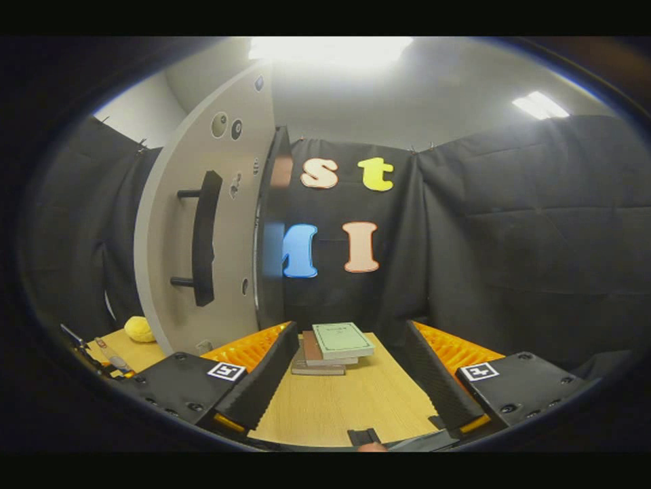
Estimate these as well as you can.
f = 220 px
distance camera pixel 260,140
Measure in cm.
Seen from the camera, pixel 260,140 lies at a depth of 40.9 cm.
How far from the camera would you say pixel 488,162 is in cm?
The scene depth at pixel 488,162 is 67.2 cm.
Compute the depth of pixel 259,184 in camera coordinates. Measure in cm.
Measured from the camera, pixel 259,184 is 45.8 cm away.
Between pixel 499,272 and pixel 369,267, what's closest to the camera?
Depth-wise, of pixel 499,272 and pixel 369,267, the nearer is pixel 499,272.
